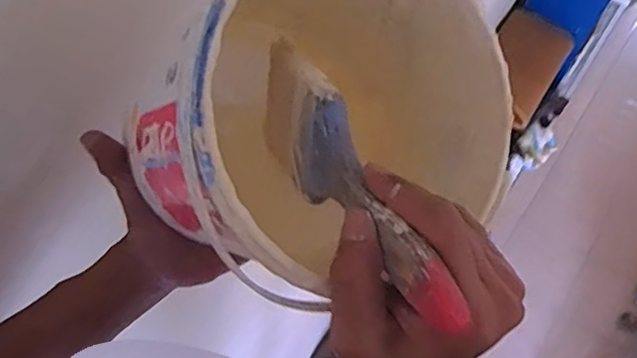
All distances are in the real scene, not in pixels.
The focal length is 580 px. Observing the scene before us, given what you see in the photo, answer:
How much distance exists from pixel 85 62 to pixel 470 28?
27.8cm

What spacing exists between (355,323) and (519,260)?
2.674 m

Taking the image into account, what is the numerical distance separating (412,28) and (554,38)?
81.50 inches

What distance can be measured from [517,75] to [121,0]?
1927mm

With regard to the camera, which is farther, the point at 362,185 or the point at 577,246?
the point at 577,246

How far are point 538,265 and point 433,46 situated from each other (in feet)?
8.365

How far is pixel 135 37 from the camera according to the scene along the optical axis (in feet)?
1.476

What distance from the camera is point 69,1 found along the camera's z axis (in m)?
0.381

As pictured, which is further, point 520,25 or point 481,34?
point 520,25

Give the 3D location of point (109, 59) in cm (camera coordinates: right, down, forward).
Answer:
(-15.9, -9.2, 44.5)

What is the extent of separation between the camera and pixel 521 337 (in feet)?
8.339

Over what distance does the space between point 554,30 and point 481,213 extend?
2160mm

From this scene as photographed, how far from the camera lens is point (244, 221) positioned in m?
0.253

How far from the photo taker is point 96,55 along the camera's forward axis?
43.2cm

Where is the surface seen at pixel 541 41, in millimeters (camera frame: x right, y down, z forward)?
(845, -521, 2207)

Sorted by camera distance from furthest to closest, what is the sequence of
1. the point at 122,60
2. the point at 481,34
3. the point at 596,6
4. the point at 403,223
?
the point at 596,6
the point at 122,60
the point at 481,34
the point at 403,223

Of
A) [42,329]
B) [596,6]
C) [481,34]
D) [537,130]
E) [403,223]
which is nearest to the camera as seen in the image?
[403,223]

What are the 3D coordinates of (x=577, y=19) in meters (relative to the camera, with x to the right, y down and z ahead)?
(0.980, -0.603, 2.208)

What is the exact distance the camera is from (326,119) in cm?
28.9

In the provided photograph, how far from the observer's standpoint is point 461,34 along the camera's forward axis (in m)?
0.325

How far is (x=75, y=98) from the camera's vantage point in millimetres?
449

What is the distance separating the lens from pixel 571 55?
2287mm
